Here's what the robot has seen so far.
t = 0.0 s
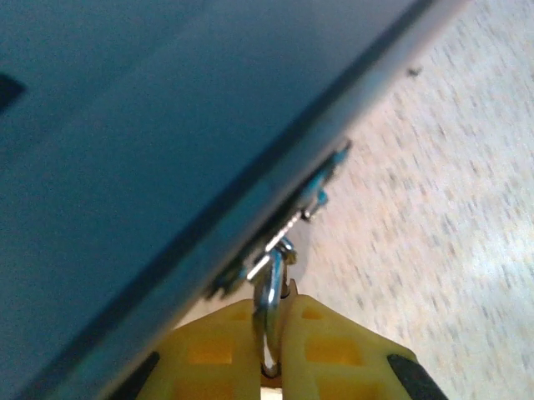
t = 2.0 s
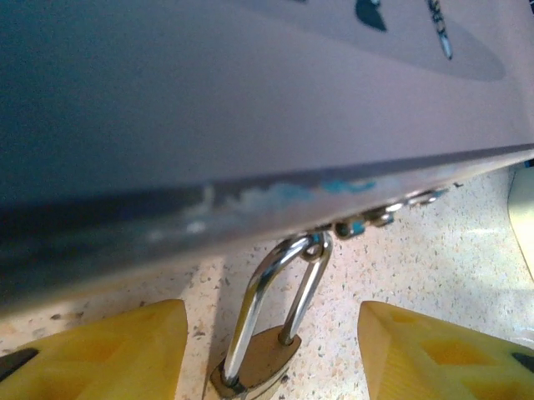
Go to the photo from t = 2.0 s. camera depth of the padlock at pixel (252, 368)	10.2cm
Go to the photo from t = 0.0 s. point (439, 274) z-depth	13.5cm
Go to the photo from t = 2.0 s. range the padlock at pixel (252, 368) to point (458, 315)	19.0cm
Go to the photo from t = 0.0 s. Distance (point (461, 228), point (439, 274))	2.3cm
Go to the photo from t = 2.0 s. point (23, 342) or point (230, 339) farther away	Point (230, 339)
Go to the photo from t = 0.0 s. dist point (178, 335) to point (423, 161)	12.1cm
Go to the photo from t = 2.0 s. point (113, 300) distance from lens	9.1cm
